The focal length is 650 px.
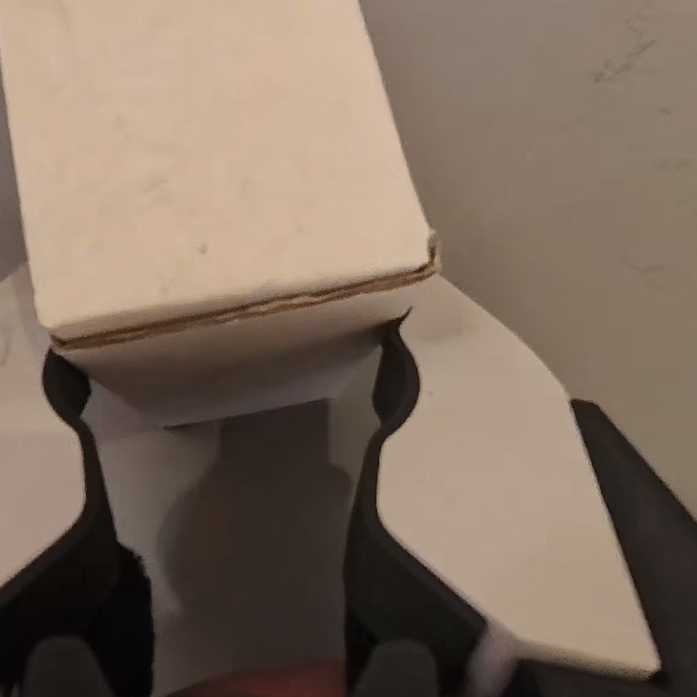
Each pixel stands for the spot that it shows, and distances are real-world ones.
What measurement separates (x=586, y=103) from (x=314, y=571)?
0.176m

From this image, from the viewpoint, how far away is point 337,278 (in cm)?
8.4

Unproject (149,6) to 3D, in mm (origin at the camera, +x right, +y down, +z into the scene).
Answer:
(-29, -49, 85)

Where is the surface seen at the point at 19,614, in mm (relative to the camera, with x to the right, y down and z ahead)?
(-34, 27, 62)

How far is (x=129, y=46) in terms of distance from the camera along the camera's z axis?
83 millimetres

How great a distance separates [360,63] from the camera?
9.0 cm

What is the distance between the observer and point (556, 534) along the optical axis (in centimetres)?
7.8

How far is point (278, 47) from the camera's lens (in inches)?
3.45

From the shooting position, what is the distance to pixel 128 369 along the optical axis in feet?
0.315

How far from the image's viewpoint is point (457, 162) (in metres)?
0.219

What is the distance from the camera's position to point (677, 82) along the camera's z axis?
23.8cm
